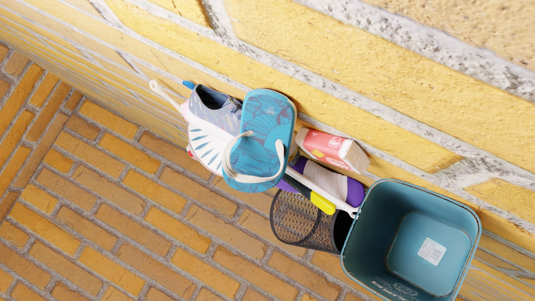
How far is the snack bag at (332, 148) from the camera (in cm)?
65.9
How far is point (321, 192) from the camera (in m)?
0.827
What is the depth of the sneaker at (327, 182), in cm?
95.1
